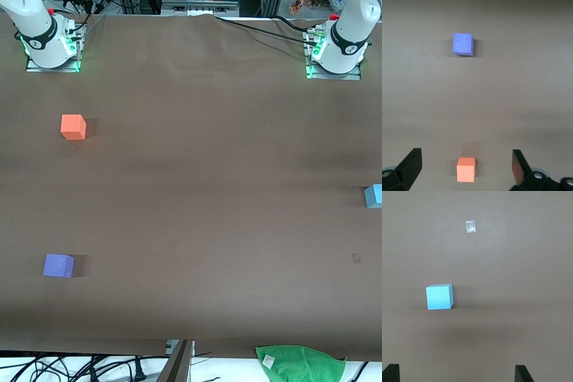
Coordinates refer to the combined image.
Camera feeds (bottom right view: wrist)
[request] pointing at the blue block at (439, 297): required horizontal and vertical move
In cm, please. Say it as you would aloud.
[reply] Seven centimetres left; two centimetres up.
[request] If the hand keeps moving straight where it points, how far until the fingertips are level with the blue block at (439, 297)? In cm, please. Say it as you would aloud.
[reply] Thirty-six centimetres.
